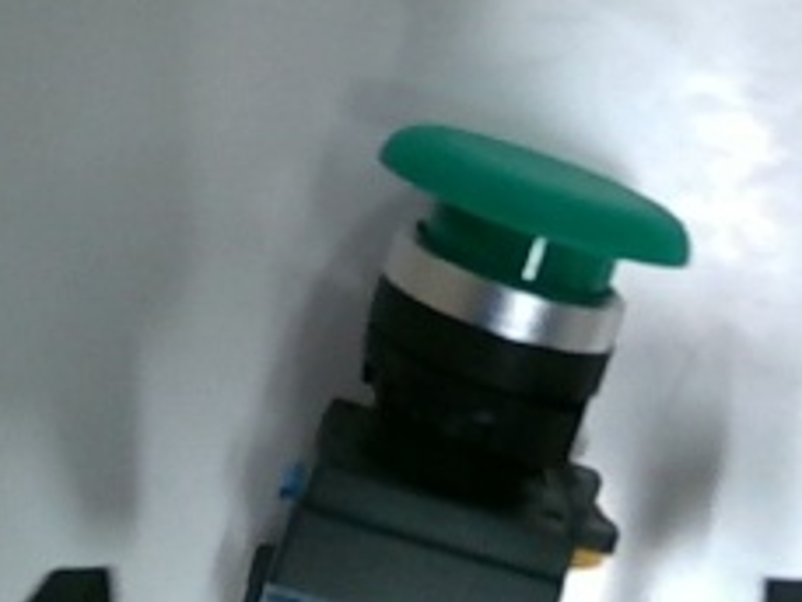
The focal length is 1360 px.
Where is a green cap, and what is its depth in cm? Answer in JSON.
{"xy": [523, 218], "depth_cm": 15.6}
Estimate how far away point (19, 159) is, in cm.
18.5
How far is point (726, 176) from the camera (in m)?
0.188
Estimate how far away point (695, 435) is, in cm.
18.8
